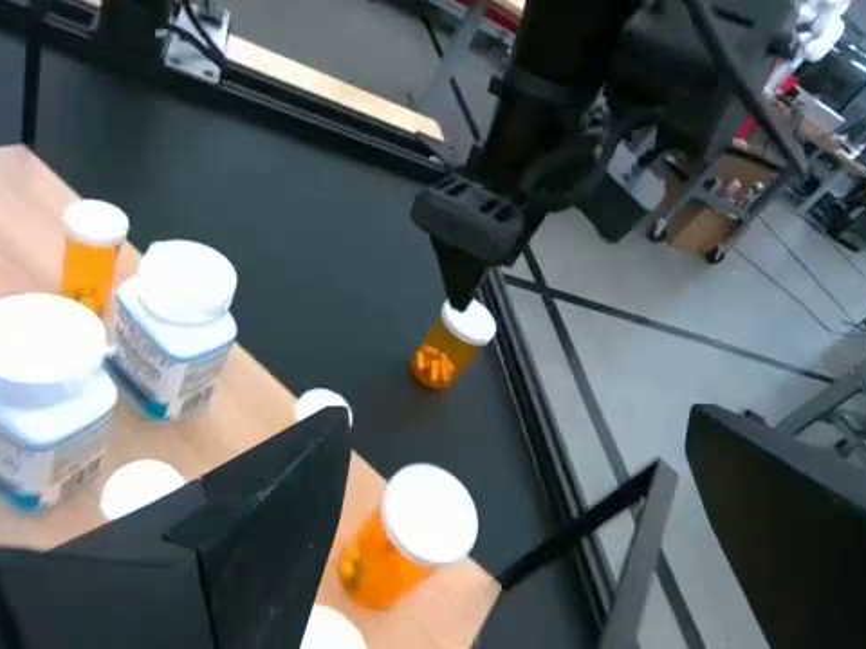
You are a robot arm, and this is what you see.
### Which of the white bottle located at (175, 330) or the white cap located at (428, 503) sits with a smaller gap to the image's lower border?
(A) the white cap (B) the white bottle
A

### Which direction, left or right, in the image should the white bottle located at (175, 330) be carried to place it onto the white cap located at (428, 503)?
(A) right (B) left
A

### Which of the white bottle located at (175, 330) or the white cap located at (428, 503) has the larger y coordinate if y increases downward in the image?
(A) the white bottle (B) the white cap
B

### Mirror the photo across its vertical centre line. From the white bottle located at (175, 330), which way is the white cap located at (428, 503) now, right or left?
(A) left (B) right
A

